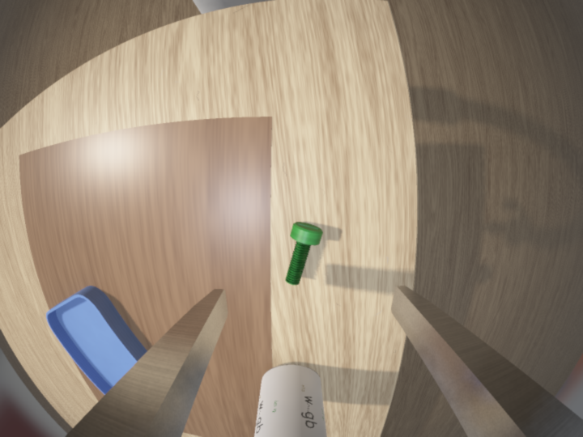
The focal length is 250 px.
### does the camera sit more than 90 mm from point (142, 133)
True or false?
True.

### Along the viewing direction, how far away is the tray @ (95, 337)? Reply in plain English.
185 mm.

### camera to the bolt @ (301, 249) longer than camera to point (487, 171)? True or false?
False.

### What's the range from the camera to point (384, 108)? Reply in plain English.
Its depth is about 140 mm.

